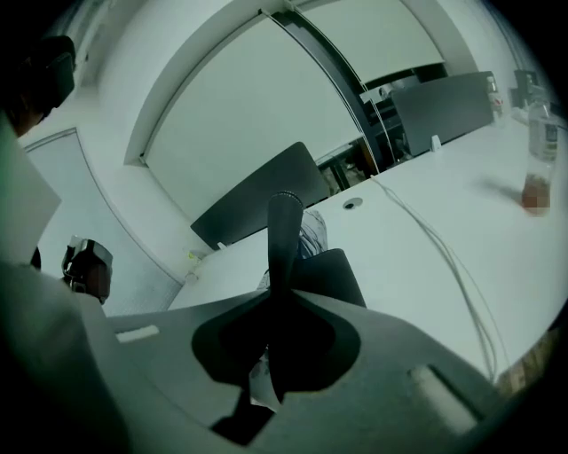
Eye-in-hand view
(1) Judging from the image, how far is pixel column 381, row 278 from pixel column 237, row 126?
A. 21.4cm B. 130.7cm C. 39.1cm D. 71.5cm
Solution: D
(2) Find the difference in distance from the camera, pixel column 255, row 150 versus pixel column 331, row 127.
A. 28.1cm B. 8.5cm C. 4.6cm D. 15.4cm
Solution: B
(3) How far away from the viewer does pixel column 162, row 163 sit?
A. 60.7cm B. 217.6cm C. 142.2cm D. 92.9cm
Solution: A
